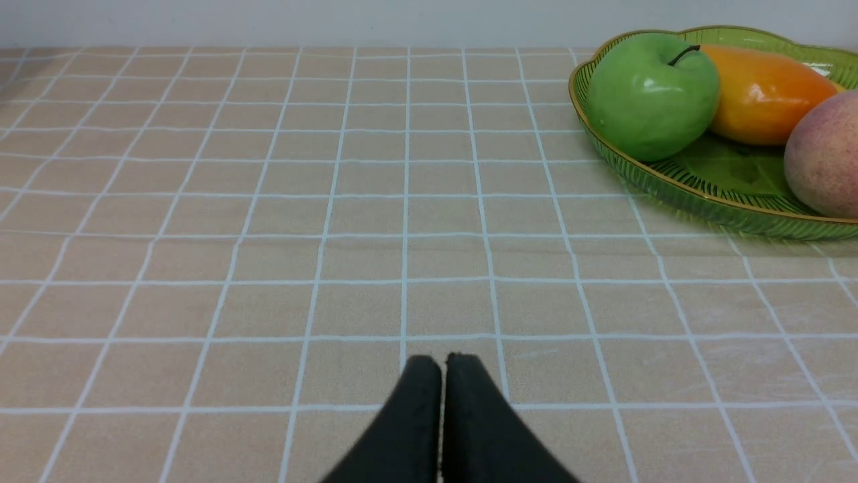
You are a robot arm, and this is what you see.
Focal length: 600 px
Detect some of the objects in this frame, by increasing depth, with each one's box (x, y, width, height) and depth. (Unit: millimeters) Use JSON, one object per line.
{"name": "reddish round fruit", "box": [784, 91, 74, 128], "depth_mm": 340}
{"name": "green apple", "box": [585, 33, 135, 129], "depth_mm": 363}
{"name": "green tray", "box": [569, 25, 289, 216], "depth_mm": 392}

